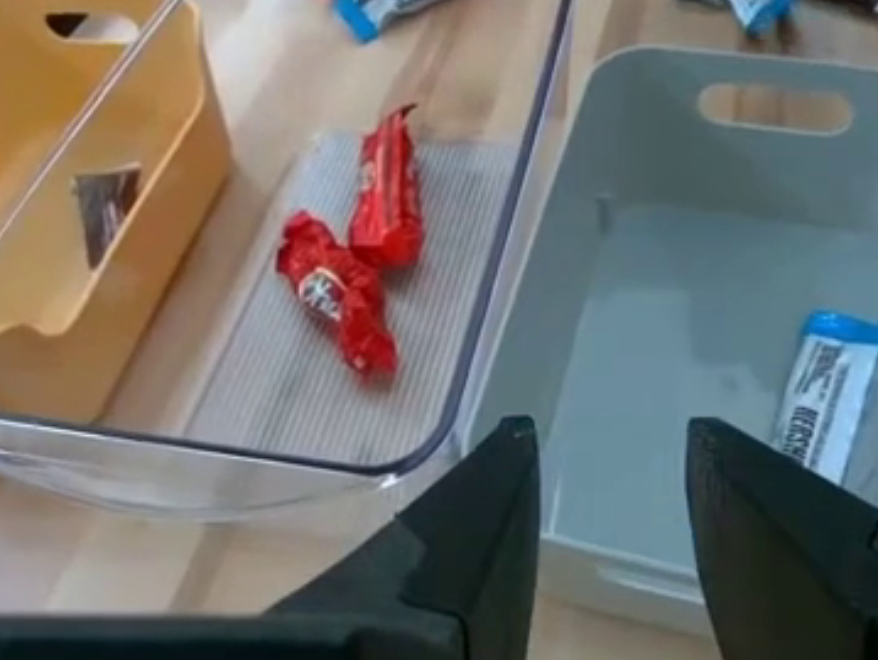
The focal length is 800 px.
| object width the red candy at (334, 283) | 1.1 inches |
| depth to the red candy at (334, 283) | 12.4 inches |
